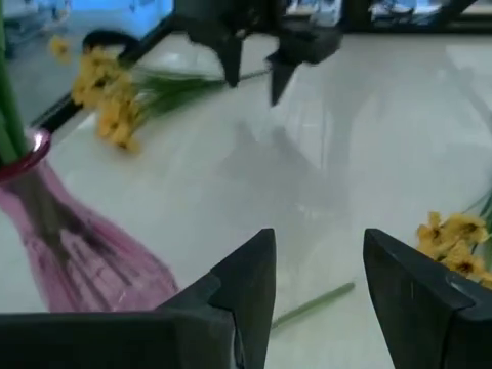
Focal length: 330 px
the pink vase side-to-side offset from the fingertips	left by 10.6 cm
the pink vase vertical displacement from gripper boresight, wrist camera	down by 4.0 cm
